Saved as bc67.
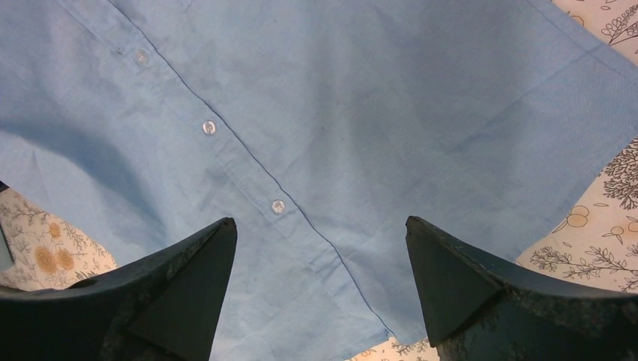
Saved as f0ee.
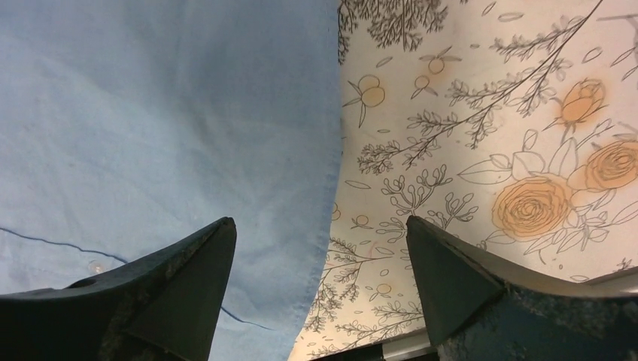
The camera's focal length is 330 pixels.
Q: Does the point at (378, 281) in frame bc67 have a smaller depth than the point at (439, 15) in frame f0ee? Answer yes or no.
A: no
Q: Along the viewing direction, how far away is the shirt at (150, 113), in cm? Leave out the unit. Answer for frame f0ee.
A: 16.3
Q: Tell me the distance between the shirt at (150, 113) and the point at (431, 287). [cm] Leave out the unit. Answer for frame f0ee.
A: 15.3
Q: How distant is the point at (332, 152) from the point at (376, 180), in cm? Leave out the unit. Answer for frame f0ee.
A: 3.0
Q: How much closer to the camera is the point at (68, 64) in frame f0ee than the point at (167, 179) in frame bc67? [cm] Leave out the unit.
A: 15.6
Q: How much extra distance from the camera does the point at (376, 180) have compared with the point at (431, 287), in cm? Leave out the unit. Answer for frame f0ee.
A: 5.4
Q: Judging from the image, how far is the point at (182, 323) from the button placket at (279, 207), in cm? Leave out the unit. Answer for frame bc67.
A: 18.4
